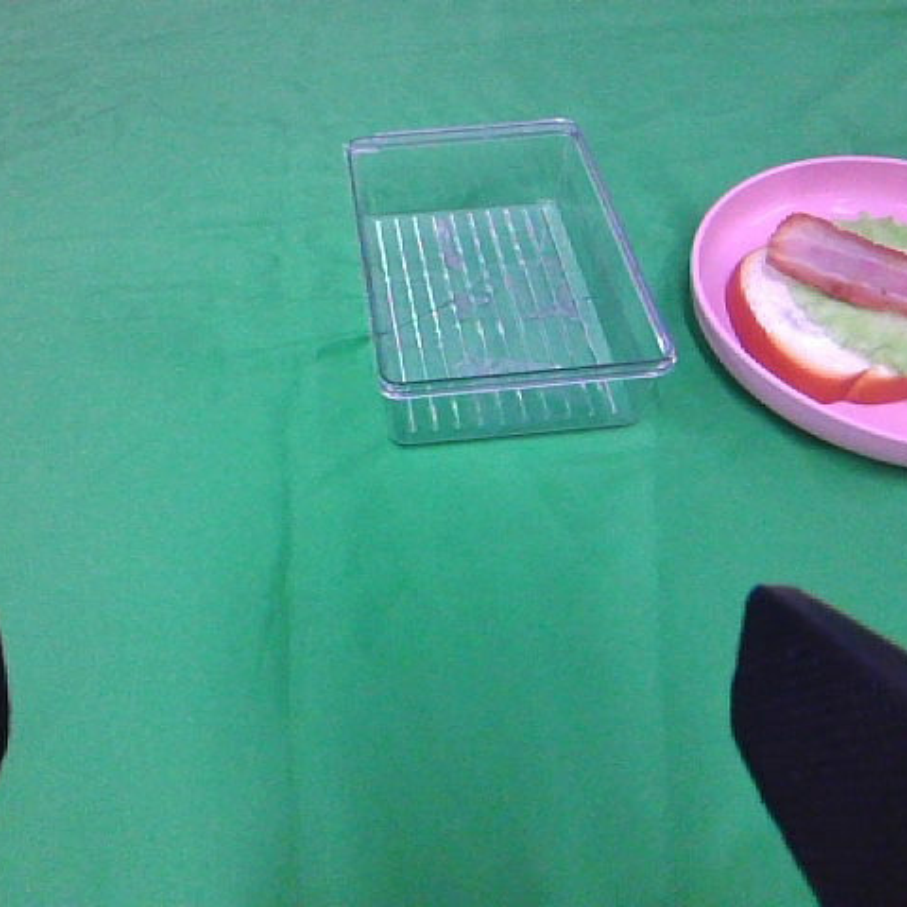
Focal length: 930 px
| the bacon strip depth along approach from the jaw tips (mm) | 357 |
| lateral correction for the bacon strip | right |
